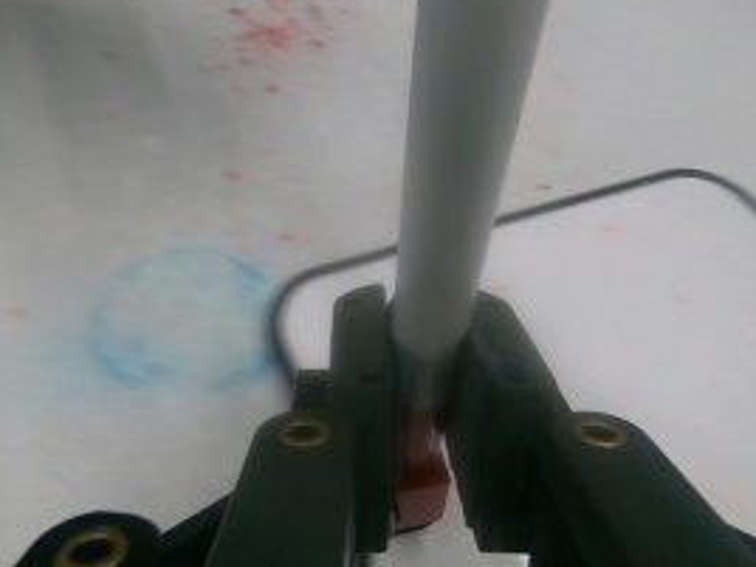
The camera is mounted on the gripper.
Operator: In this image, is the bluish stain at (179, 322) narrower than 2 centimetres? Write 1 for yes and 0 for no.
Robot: 0
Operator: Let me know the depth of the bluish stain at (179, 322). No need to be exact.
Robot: I'd say 15 centimetres.
